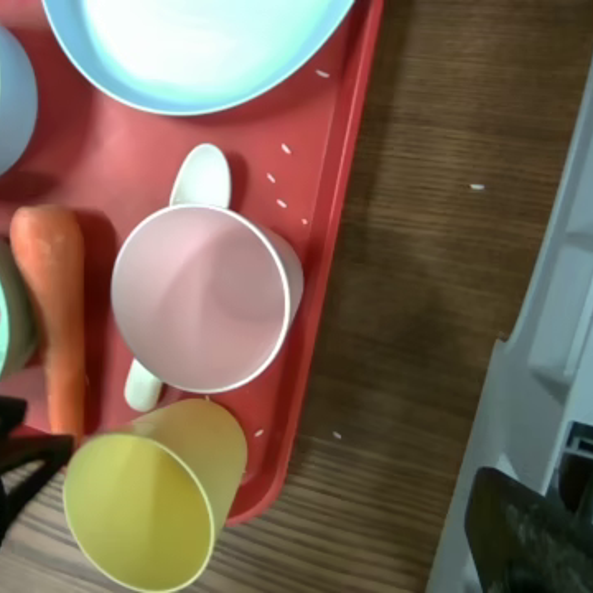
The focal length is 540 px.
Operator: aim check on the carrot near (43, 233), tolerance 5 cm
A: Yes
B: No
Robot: B: No
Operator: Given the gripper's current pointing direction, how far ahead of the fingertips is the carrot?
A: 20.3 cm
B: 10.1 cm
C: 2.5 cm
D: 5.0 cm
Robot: A: 20.3 cm
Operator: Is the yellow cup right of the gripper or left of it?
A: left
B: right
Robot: A: left
